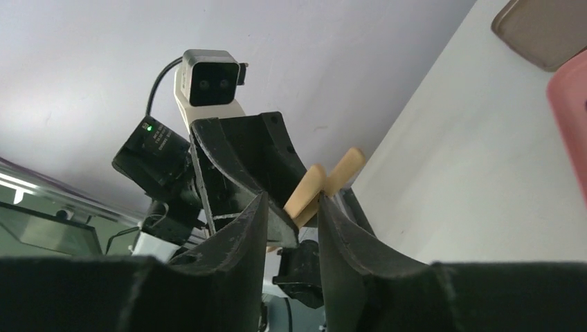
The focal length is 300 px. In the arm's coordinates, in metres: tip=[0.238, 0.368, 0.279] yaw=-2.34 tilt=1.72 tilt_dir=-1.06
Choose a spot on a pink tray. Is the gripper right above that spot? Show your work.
Pink tray: pixel (567, 84)
Going straight down, the gripper lands: right of the picture
Offset right in the picture: about 0.138 m (measured parallel to the ground, though from here the point appears left of the landing spot)
Offset up in the picture: about 0.208 m
Picture right, in the arm's axes = (cos(yaw), sin(yaw)) = (cos(-2.34), sin(-2.34)) = (-0.696, -0.718)
Picture up, in the arm's axes = (-sin(yaw), cos(yaw)) = (0.718, -0.696)
Move = offset right * picture right + offset up * picture up = 0.138 * (-0.696, -0.718) + 0.208 * (0.718, -0.696) = (0.053, -0.244) m
New position = tip + move = (0.238, 0.368) + (0.053, -0.244) = (0.291, 0.124) m
Distance to move = sqrt(0.053^2 + (-0.244)^2) = 0.250 m
Lined up (within 0.02 m)? 0.250 >= 0.02, so no
